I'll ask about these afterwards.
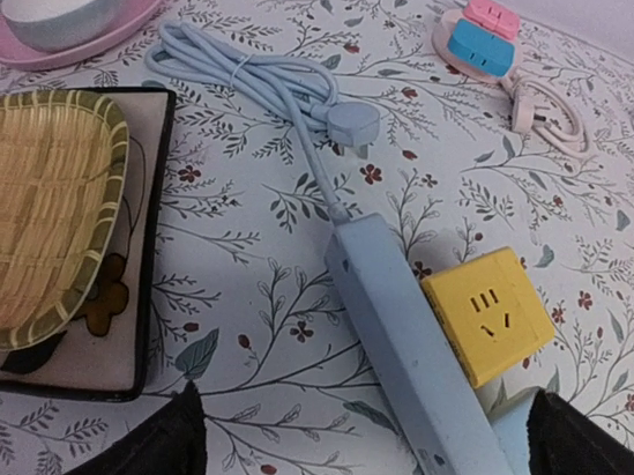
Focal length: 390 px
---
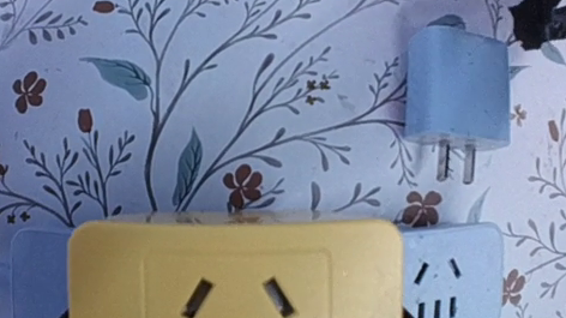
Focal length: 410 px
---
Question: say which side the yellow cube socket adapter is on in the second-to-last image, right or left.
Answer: Right.

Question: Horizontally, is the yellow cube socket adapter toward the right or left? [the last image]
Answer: Left.

